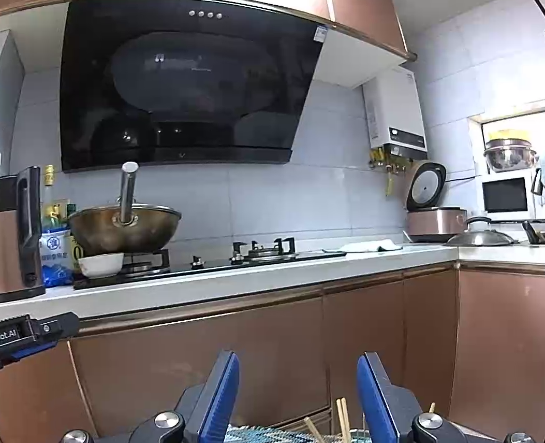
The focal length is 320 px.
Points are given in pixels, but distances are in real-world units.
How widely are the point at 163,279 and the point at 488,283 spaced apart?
987mm

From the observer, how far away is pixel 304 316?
0.711m

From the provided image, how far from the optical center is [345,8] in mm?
1083

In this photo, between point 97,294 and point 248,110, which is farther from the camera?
point 248,110

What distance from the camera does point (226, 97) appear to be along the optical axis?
102.8cm

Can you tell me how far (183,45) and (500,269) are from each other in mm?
1232

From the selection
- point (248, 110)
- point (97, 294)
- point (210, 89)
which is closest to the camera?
point (97, 294)

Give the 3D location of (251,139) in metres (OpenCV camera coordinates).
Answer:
(-0.084, -0.318, 1.212)

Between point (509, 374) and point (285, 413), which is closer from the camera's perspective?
point (285, 413)

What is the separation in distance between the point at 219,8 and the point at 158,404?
1.109 metres

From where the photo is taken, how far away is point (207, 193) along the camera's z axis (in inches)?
48.36

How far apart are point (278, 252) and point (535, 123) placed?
1444 mm

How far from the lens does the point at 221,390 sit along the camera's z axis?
92 mm

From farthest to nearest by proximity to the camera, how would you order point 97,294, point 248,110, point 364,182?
point 364,182 → point 248,110 → point 97,294

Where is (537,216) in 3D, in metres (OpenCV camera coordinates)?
(1.179, -0.085, 1.079)

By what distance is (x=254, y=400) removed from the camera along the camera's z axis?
2.095 ft

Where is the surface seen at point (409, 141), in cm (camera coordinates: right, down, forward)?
(70.8, -44.5, 155.0)

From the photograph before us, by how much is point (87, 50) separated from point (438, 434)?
3.643 feet

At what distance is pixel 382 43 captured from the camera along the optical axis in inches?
45.56

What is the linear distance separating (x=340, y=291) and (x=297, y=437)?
36.5 cm

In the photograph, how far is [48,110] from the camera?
0.949 m

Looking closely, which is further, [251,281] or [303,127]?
[303,127]

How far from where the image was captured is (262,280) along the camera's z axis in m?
0.665
